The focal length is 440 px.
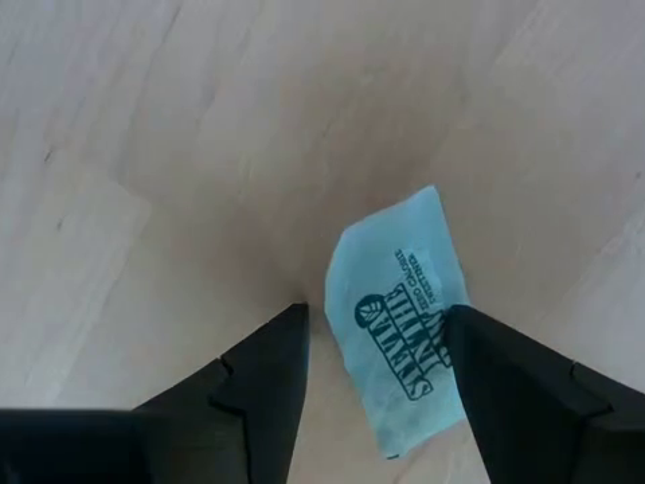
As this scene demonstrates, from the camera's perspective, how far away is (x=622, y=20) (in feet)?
0.289

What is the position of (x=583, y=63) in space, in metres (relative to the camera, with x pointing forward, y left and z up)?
(0.091, -0.055, 0.037)

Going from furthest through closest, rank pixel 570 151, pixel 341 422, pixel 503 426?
pixel 341 422
pixel 570 151
pixel 503 426

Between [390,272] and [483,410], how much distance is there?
3.5 cm

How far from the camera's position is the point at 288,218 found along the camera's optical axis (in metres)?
0.101

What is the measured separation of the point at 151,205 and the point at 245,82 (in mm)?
35

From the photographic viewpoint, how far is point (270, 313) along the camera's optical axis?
108 mm

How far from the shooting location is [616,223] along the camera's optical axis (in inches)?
3.95

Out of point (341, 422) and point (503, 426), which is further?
point (341, 422)

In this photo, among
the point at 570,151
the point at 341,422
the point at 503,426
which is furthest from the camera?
the point at 341,422

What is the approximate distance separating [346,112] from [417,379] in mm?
67

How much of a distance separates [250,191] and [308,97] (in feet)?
0.080

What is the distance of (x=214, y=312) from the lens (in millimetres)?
108

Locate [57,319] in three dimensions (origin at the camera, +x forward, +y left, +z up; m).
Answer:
(0.109, 0.067, -0.019)

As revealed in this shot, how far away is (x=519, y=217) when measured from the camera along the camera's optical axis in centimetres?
10.0

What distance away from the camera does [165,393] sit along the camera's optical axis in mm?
62

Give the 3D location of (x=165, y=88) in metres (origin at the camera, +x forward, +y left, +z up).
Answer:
(0.093, 0.033, 0.033)

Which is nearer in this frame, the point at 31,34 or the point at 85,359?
the point at 31,34

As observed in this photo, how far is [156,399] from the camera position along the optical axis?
0.061 meters

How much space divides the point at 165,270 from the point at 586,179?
10.0 centimetres

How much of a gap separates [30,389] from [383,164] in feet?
0.356

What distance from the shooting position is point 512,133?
9.5 centimetres

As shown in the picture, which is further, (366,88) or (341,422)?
(341,422)
